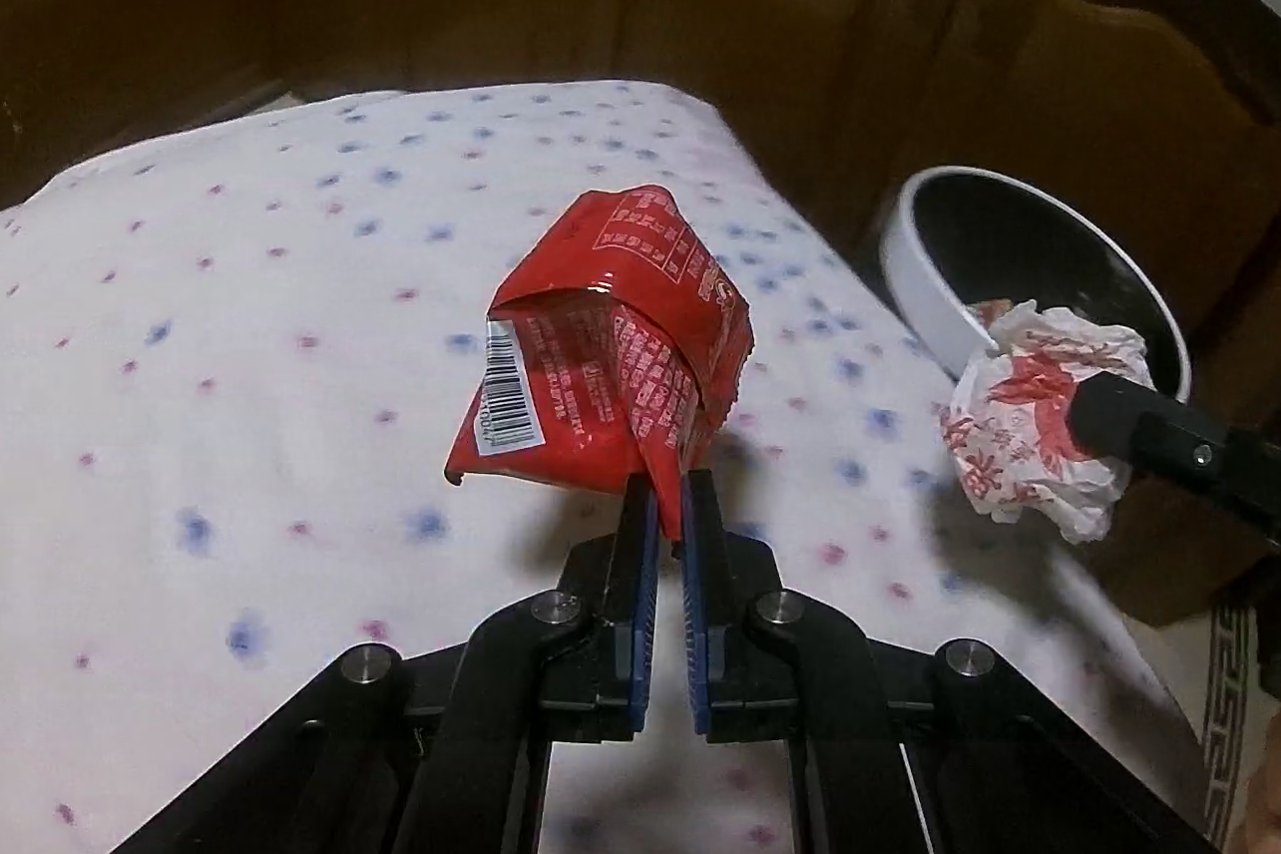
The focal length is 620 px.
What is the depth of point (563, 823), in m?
0.118
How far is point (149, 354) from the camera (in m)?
0.184
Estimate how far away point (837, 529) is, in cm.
19.4
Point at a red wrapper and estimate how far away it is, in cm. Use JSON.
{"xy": [617, 333], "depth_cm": 12.4}
